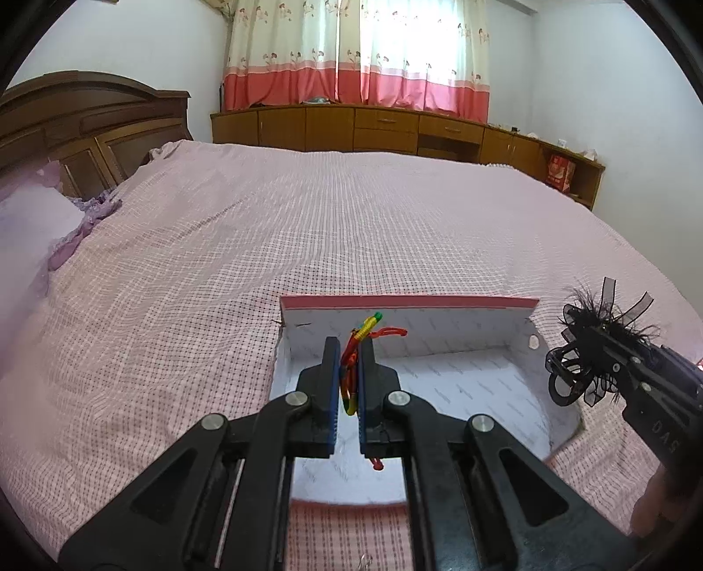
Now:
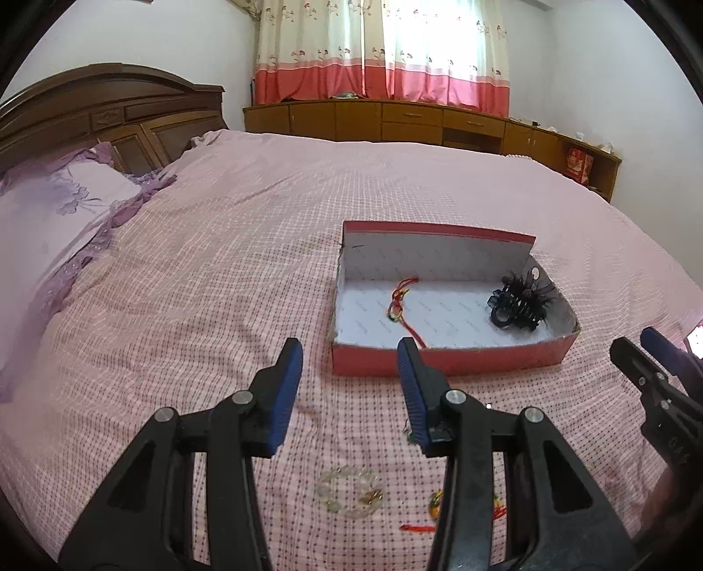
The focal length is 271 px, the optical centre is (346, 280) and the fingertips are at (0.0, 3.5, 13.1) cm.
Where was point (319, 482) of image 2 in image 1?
out of view
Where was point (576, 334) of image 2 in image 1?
[577, 435]
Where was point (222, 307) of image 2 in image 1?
[145, 403]
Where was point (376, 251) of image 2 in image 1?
[329, 327]
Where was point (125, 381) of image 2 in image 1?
[66, 478]
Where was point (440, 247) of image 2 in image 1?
[412, 318]
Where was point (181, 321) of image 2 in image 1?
[105, 417]
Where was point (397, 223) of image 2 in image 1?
[354, 297]
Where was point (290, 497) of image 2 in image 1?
out of view
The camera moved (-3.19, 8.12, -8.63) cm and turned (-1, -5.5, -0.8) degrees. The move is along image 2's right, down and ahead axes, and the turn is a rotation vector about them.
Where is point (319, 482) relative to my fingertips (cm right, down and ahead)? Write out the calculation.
In image 1: out of view, so can't triangulate
Depth ≈ 15.7 cm
Right of the camera ≈ -2.0 cm
Down from the camera ≈ 14.8 cm
From the fingertips = (right, down, depth) - fingertips = (-2.0, 14.8, 15.7) - (0.0, 3.5, 13.1) = (-2.0, 11.3, 2.6) cm
Would closing now pinch that exact spot? no
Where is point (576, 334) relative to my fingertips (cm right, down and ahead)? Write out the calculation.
In image 1: (577, 435)
Lens distortion: too large to triangulate
Depth ≈ 20.6 cm
Right of the camera ≈ 24.5 cm
Down from the camera ≈ 5.7 cm
From the fingertips = (right, down, depth) - fingertips = (24.5, 5.7, 20.6) - (0.0, 3.5, 13.1) = (24.5, 2.2, 7.5) cm
Would closing now pinch that exact spot? no
